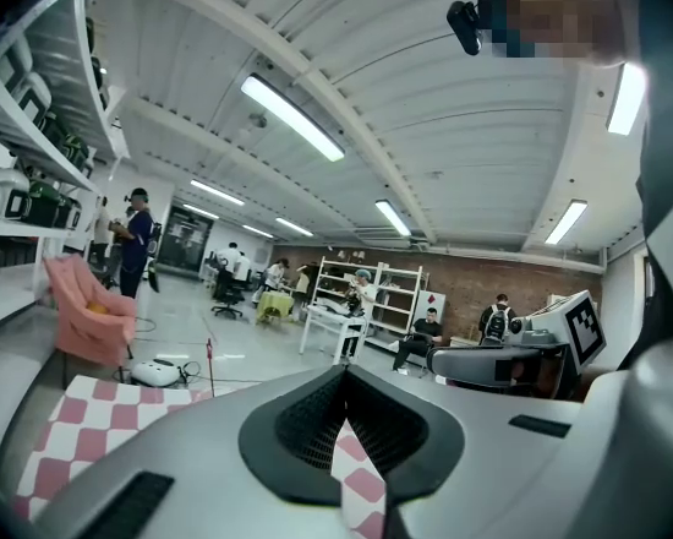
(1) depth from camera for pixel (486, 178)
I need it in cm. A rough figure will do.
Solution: 180 cm
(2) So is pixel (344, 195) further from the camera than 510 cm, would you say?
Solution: no
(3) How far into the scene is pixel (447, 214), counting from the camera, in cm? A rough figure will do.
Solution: 301 cm
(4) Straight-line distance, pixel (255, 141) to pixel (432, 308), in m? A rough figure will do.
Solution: 4.13 m
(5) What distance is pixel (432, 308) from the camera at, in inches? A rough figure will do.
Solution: 125 in
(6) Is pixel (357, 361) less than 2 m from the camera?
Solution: no
